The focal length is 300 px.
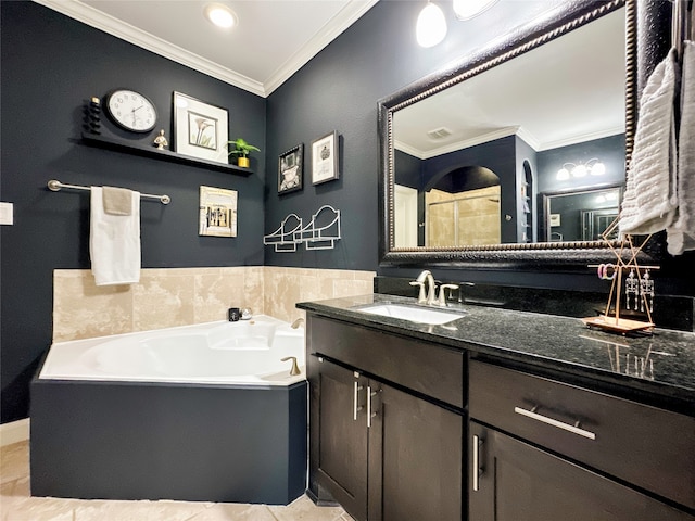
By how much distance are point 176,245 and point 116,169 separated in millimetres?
639

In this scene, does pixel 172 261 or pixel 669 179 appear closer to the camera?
pixel 669 179

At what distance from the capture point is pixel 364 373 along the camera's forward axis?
109 centimetres

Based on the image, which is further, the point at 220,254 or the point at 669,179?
the point at 220,254

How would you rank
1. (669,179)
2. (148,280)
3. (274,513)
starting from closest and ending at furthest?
(669,179) < (274,513) < (148,280)

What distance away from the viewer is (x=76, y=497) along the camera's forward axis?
4.50 ft

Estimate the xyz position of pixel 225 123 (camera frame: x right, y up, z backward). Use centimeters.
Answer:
(-105, 118, -259)

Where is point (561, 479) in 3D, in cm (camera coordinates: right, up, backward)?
(46, -47, -65)

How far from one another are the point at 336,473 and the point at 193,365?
1403 millimetres

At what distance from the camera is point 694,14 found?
2.49 ft

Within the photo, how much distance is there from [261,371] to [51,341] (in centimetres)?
130

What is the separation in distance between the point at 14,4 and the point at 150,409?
2.50 m

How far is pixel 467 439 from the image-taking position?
0.81 metres

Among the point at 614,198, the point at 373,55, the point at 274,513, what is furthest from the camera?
the point at 373,55

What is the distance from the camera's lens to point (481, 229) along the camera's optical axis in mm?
1351

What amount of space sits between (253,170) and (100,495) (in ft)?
7.73

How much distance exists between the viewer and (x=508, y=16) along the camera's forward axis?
1266 millimetres

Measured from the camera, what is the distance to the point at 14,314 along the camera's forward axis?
1795 mm

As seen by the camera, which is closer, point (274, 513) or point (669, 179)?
point (669, 179)

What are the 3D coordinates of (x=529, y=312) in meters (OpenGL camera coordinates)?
(0.71, -0.20, -1.17)

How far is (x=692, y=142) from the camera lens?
2.31ft

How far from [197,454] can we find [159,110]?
234 cm

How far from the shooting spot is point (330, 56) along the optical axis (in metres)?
2.15
